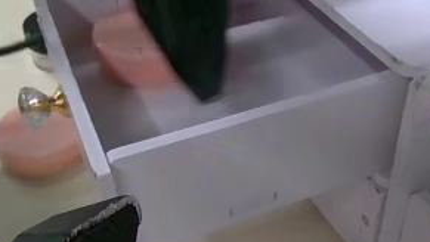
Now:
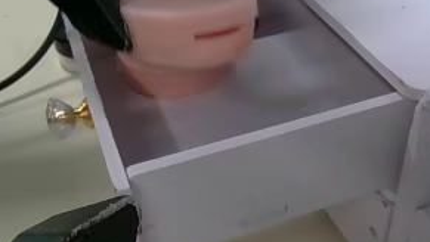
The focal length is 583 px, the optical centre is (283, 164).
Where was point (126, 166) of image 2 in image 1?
[106, 150]
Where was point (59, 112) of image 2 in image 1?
[33, 100]
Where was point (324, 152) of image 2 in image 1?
[316, 133]
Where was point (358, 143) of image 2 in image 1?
[350, 123]
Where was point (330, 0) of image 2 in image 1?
out of view
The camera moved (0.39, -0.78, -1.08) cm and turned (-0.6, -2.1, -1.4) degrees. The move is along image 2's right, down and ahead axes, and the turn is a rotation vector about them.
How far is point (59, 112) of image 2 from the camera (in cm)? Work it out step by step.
Same point in image 1: (33, 100)
Lens distortion: small
With the camera's turn undone = (33, 100) rotated by (0.6, 2.1, 1.4) degrees = (59, 89)
Shift in y = 89 - 112 = -23 px
Pixels from centre = 89 - 164 = -75 px
Depth = (focal length · move down - pixels from centre · move ahead) / shift = (583 · (-0.78) - (-75) · (-1.08)) / (-23) = (-454.74 - 81) / (-23) = -535.74 / (-23) = 23.3 cm
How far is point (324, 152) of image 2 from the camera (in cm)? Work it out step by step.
Same point in image 1: (316, 133)
Lens distortion: small
With the camera's turn undone = (316, 133) rotated by (0.6, 2.1, 1.4) degrees = (338, 128)
Shift in y = 128 - 152 = -24 px
Pixels from centre = 128 - 164 = -36 px
Depth = (focal length · move down - pixels from centre · move ahead) / shift = (583 · (-0.78) - (-36) · (-1.08)) / (-24) = (-454.74 - 38.88) / (-24) = -493.62 / (-24) = 20.6 cm
